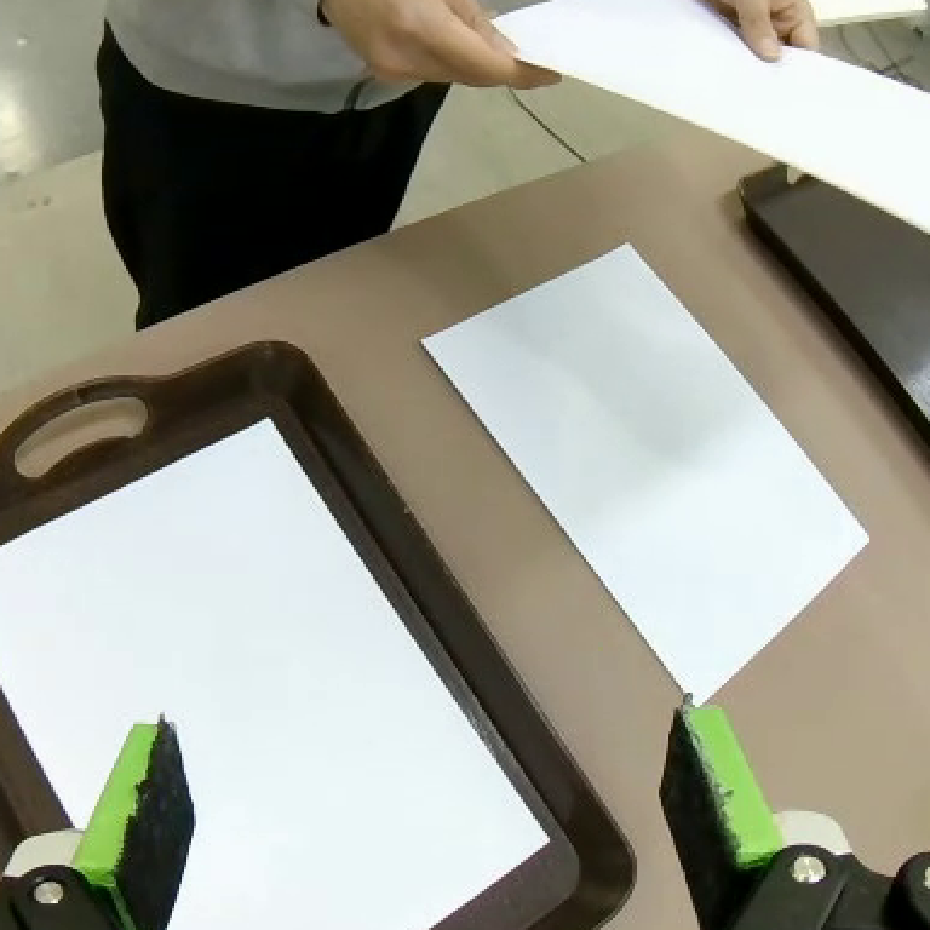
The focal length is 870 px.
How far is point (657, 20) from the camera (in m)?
0.489
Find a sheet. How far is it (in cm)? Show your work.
Position in the image: (708, 524)
Opposite edges: (533, 290), (783, 623)
Apparent size = √((783 - 533)² + (623 - 290)²) = 416 px
Actual size ≈ 29.4 cm
Depth = focal length · actual size / apparent size = 870 · 29.4 / 416 = 61.5 cm
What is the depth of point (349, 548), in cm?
50.1
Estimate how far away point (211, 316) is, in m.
0.558
